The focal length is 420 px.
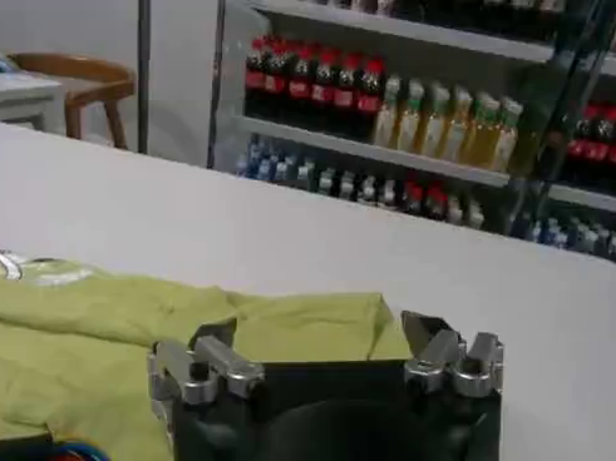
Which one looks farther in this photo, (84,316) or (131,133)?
(131,133)

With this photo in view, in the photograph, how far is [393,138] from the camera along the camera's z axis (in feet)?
4.261

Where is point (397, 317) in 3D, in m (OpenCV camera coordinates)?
(0.082, 0.080, 0.378)

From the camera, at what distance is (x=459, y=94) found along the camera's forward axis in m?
1.238

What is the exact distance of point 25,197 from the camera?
0.471 meters

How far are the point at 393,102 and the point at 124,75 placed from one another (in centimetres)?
108.4

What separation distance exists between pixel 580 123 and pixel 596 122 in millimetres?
51

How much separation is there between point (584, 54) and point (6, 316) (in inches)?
50.16

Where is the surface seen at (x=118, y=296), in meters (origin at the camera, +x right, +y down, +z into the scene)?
(-0.156, 0.054, 0.341)

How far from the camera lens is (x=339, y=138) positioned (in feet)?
4.244

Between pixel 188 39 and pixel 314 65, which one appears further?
pixel 188 39

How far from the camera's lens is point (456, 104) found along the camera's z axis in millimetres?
1232

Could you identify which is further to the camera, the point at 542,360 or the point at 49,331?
the point at 542,360

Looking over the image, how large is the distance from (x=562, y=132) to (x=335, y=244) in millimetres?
940

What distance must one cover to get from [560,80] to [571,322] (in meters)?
0.890

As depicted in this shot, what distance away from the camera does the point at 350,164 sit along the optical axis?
1.539 meters

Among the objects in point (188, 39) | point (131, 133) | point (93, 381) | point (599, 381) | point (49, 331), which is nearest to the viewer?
point (93, 381)

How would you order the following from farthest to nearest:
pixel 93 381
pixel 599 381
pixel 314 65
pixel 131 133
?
pixel 131 133
pixel 314 65
pixel 599 381
pixel 93 381

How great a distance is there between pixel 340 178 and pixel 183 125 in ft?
3.171

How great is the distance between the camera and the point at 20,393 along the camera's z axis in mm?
242

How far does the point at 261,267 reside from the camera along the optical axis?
1.378 ft

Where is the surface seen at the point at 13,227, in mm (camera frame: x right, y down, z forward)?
(-291, -3, 409)

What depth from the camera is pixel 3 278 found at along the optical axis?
13.20 inches
